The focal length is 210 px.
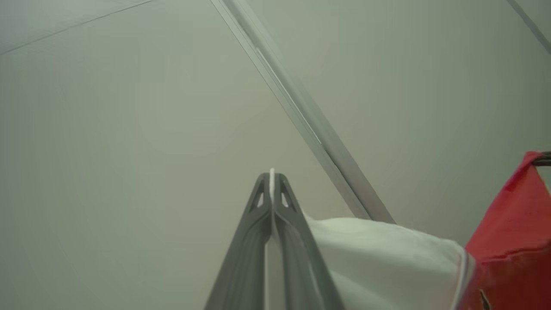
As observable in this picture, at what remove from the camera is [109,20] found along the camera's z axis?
1.209ft

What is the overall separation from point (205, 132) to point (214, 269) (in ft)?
0.76

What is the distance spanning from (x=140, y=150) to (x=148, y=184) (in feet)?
0.19

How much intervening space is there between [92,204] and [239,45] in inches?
15.45

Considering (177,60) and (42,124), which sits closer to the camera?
(42,124)

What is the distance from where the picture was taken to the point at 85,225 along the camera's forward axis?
299 millimetres

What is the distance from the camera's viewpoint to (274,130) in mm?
428

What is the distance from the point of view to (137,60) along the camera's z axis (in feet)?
1.22

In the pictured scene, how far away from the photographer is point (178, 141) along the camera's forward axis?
365mm

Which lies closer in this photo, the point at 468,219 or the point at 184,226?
the point at 184,226

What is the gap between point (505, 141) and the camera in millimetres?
570

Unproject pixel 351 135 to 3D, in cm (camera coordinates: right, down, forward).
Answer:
(17.1, -6.5, 47.2)

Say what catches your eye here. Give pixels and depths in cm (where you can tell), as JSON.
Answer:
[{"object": "garment", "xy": [512, 241]}, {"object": "pale panel", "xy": [107, 150], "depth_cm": 33.0}, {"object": "metal profile", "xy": [301, 112], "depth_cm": 45.7}]

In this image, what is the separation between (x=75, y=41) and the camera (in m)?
0.35

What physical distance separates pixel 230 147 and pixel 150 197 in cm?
15.5

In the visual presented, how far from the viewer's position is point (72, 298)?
272 mm

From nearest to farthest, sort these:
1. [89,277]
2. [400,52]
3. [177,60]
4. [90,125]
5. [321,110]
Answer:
[89,277]
[90,125]
[177,60]
[321,110]
[400,52]

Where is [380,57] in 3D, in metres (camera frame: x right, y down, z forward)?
(0.274, -0.280, 0.540)
